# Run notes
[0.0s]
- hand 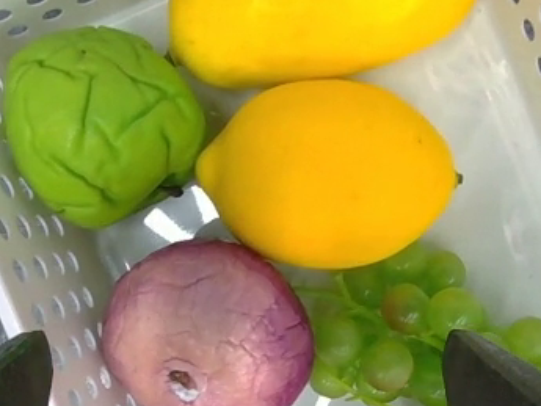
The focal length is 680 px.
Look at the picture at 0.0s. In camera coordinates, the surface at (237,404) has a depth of 21.9 centimeters.
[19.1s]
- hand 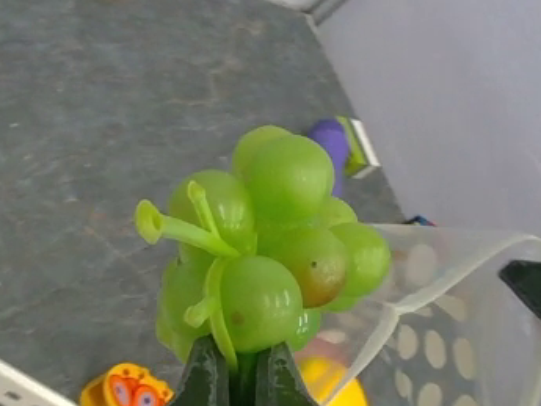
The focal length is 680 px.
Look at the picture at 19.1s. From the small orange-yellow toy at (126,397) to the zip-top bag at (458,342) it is 22.5 centimeters.
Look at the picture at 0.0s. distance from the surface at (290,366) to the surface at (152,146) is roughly 8.5 centimeters
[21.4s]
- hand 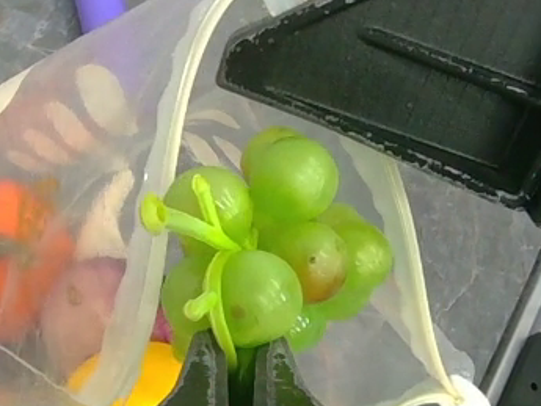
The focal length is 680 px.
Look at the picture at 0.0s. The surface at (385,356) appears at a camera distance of 23.6 centimeters.
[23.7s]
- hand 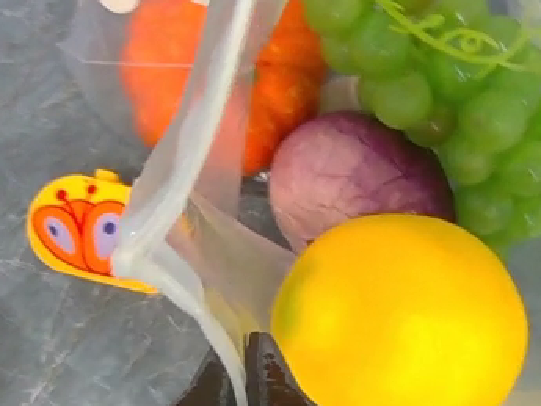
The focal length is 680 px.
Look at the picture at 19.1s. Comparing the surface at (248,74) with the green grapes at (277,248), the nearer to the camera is the green grapes at (277,248).
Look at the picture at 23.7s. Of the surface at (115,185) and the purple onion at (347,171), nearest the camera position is the purple onion at (347,171).
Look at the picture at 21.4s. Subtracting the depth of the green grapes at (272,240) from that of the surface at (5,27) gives 31.2 centimeters.
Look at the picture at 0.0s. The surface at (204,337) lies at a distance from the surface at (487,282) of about 12.6 centimeters.
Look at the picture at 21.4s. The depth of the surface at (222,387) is 10.9 centimeters.
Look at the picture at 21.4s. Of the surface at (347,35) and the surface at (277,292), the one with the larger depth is the surface at (347,35).
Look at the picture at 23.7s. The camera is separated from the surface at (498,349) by 17.7 centimeters.
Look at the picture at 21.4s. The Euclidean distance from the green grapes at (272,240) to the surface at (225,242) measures 1.2 centimeters.
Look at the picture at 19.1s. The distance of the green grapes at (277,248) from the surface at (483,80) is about 78.0 centimeters.
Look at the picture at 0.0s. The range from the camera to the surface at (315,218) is 22.0 centimeters.
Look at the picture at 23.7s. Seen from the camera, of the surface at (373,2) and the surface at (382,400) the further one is the surface at (373,2).
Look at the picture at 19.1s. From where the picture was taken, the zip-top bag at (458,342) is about 45.9 centimeters away.
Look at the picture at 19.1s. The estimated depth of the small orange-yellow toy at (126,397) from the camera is 41.8 centimeters.
